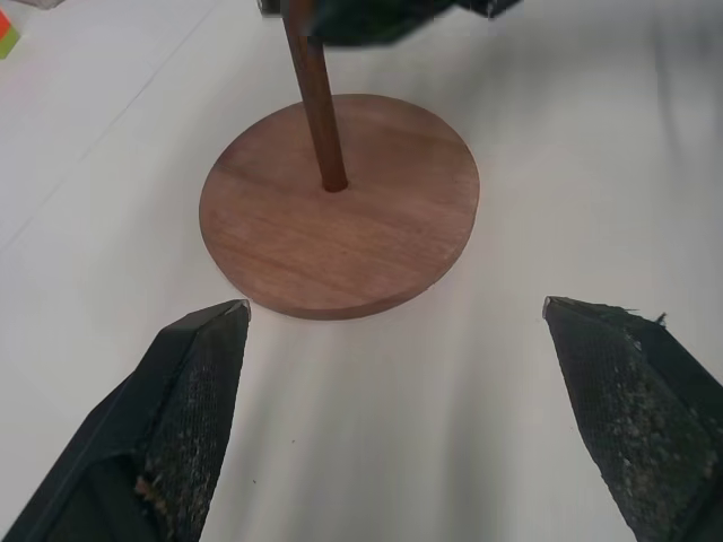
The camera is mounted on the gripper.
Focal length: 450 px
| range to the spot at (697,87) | 10 in |
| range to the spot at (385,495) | 6 in |
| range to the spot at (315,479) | 7 in |
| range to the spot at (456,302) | 8 in |
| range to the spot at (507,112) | 10 in |
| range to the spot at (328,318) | 8 in |
